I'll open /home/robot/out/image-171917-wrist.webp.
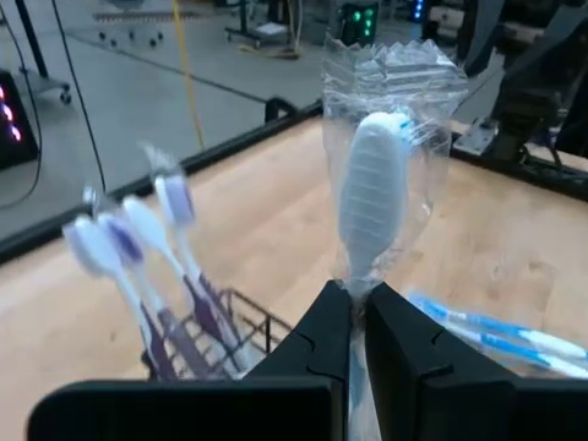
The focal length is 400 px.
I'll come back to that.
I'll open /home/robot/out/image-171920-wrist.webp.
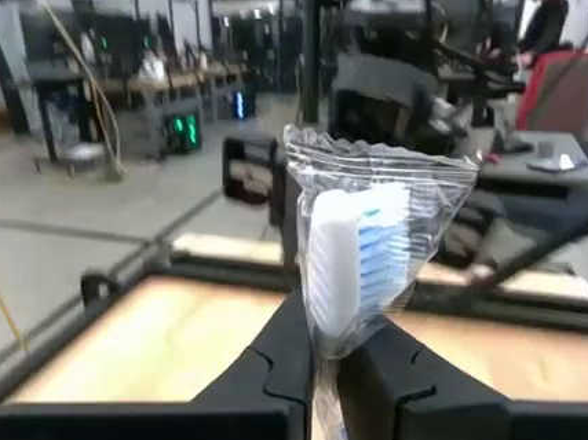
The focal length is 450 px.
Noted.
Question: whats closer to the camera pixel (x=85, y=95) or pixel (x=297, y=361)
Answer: Pixel (x=297, y=361)

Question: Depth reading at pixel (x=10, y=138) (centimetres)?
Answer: About 562.3cm

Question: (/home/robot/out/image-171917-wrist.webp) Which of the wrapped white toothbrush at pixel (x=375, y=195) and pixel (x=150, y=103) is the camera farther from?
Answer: Pixel (x=150, y=103)

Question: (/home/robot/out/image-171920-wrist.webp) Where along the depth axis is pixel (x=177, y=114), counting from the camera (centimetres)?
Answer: About 514.8cm

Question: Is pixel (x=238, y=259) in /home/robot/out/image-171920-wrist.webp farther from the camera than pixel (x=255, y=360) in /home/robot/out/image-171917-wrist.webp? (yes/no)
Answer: Yes

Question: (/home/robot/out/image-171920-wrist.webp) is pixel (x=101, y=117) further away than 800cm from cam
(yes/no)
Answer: No

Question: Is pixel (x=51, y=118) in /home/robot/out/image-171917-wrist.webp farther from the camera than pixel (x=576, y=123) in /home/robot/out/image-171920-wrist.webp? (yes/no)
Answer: Yes

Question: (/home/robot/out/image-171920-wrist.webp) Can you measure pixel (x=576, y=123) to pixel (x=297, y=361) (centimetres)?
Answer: About 266.5cm

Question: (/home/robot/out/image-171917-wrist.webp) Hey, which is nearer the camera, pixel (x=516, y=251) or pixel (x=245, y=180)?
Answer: Pixel (x=516, y=251)

